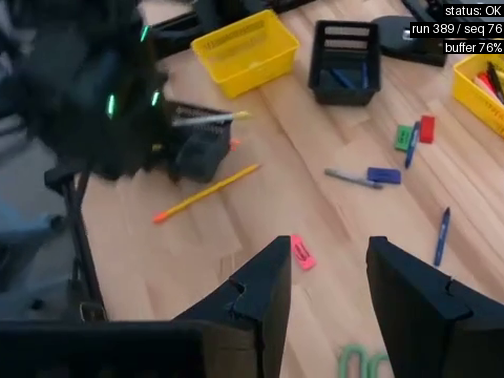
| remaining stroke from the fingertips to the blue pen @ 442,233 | 32.2 centimeters |
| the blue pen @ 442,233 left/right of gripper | right |
